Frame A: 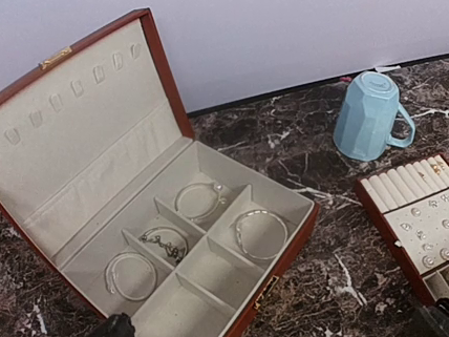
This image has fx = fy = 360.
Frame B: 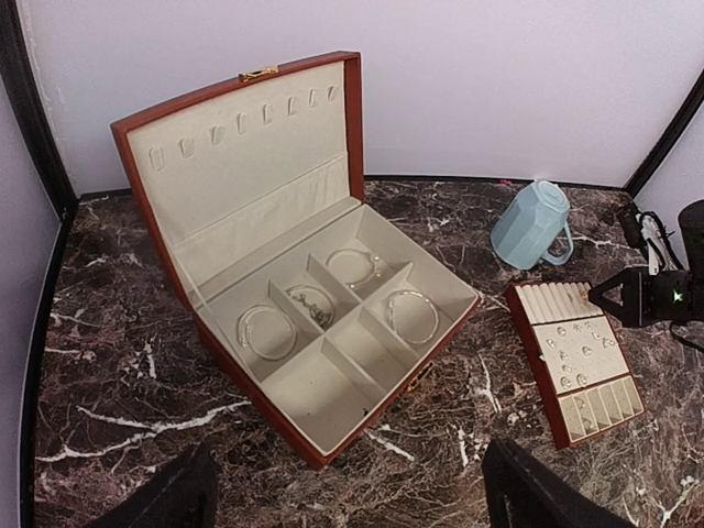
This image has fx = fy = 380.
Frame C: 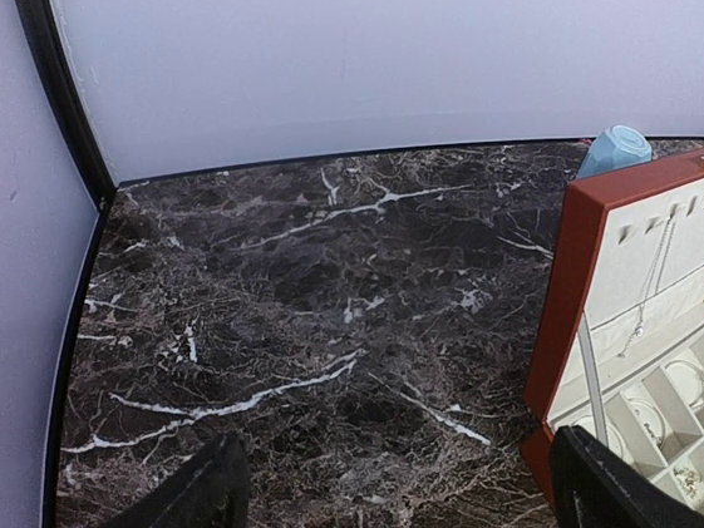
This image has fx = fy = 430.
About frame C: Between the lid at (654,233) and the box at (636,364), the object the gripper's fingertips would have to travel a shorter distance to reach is the lid.
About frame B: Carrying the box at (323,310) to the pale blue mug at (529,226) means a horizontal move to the right in the frame.
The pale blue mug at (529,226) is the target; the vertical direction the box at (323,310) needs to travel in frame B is up.
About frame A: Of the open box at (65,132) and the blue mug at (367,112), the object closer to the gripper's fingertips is the open box.
